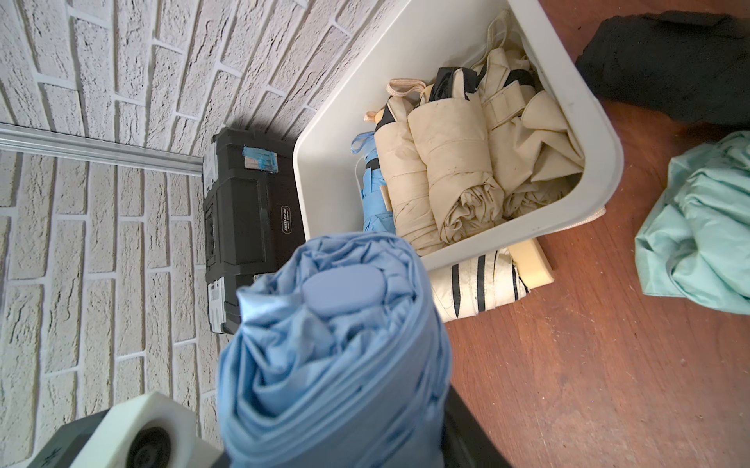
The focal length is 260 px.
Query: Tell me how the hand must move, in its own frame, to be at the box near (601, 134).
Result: The fingertips will meet the box near (601, 134) after a gripper-frame move of 12.0 centimeters to the right, 6.9 centimeters up and 7.7 centimeters forward.
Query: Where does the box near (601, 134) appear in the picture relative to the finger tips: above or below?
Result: In the picture, the box near (601, 134) is above the finger tips.
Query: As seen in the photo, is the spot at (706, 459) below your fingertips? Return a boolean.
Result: True.
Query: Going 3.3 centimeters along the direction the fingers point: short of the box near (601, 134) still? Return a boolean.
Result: True
